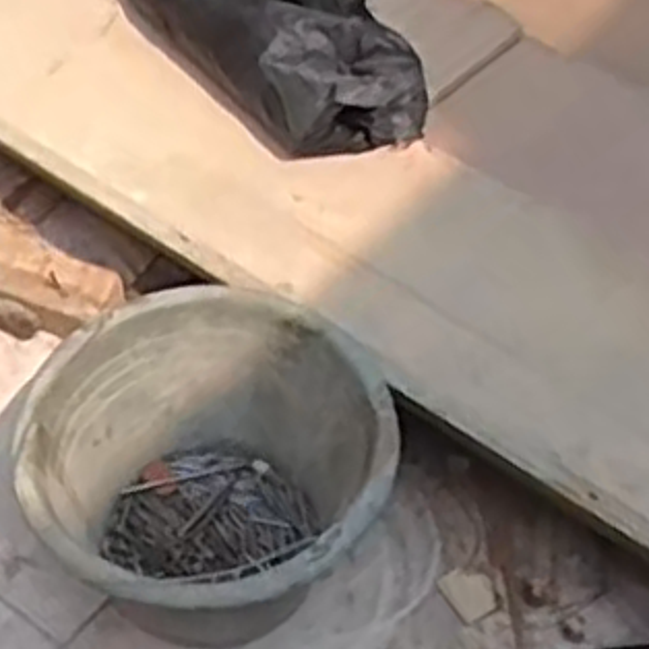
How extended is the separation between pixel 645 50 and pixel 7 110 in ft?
1.957

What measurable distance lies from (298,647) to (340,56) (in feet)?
1.577

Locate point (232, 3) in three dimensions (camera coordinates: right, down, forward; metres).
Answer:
(-0.080, -0.277, 1.050)

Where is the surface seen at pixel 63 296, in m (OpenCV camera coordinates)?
(-0.218, -0.023, 1.006)

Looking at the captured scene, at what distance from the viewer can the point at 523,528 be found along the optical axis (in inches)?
36.98

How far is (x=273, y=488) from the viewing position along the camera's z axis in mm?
933

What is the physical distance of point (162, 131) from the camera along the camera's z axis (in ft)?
3.596

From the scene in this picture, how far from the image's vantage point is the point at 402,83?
1018 mm

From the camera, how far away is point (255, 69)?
1.049m

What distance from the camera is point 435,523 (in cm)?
93.8

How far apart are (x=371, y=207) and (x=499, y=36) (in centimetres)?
19.7

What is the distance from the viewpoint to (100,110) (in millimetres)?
1128

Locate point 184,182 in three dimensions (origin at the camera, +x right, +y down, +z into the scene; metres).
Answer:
(-0.125, -0.127, 1.088)

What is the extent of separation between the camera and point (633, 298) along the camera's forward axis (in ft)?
3.032

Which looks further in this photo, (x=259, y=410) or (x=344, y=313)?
(x=344, y=313)

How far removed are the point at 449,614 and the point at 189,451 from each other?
0.761ft

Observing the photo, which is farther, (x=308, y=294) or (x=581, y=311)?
(x=308, y=294)

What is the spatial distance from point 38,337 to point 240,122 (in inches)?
10.16

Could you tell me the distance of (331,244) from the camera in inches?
40.44

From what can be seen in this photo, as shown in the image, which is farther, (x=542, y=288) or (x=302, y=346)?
(x=542, y=288)

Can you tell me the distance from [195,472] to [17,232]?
0.991 ft
